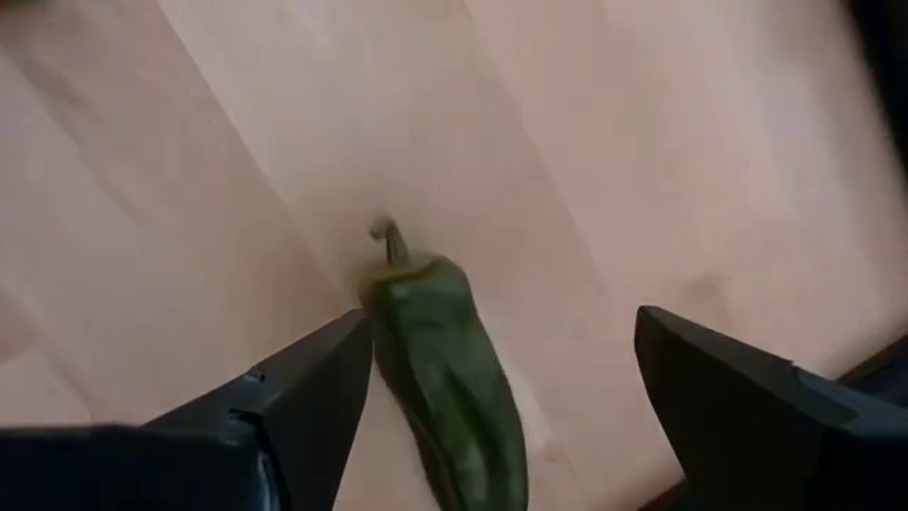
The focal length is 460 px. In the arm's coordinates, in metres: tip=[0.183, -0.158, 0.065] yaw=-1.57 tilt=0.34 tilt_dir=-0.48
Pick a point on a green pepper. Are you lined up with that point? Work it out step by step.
Green pepper: at (447, 376)
Going straight down, the gripper lands at: (464, 304)
Offset right in the picture ≈ -0.006 m
Offset up in the picture ≈ -0.025 m
Picture right, in the arm's axes = (cos(yaw), sin(yaw)) = (cos(-1.57), sin(-1.57)) = (0.001, -1.000)
Picture up, in the arm's axes = (-sin(yaw), cos(yaw)) = (1.000, 0.001)
Move = offset right * picture right + offset up * picture up = -0.006 * (0.001, -1.000) + (-0.025) * (1.000, 0.001) = (-0.025, 0.006) m
Target = tip + move = (0.183, -0.158) + (-0.025, 0.006) = (0.158, -0.152) m
Distance to move = sqrt((-0.025)^2 + 0.006^2) = 0.026 m
Lined up (within 0.02 m)? 0.026 >= 0.02, so no
